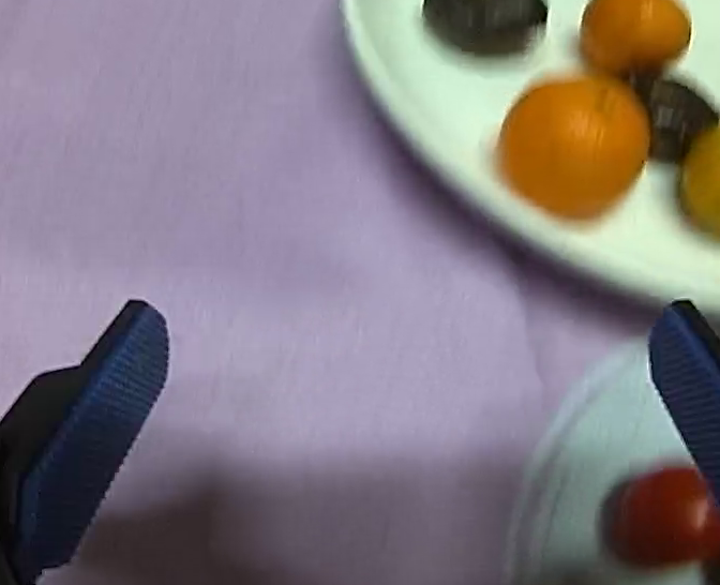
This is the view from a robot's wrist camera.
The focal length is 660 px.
From the camera, how far is pixel (169, 507)? [cm] -> Approximately 15.1 cm
Is it more than 40 cm from the camera to pixel (458, 388)? (Y/N) -> N
Compute the depth of pixel (94, 152) in camera coordinates. [cm] -> Approximately 19.9 cm
Pick the nearer of pixel (654, 141) and pixel (205, 391). -> Pixel (205, 391)
What's the distance to pixel (511, 131) from the camera position? [cm] -> Approximately 18.6 cm
Pixel (205, 391) and pixel (169, 507): distance? [cm] -> Approximately 3.2 cm
the depth at pixel (664, 95)? [cm] -> Approximately 20.5 cm
